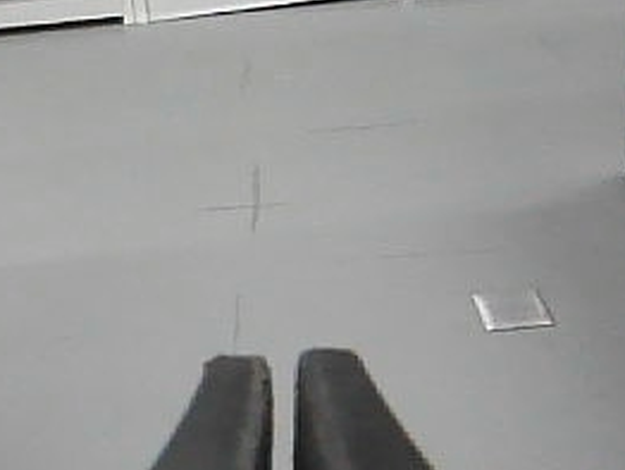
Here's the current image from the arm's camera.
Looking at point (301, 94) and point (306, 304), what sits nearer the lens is point (306, 304).
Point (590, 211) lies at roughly 237 cm from the camera.
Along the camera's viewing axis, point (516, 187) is 251 cm out.
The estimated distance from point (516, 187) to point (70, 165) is 106 cm.
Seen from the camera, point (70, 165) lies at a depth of 281 cm.
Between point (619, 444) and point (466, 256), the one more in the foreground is point (619, 444).
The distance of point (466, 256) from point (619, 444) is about 62 cm.
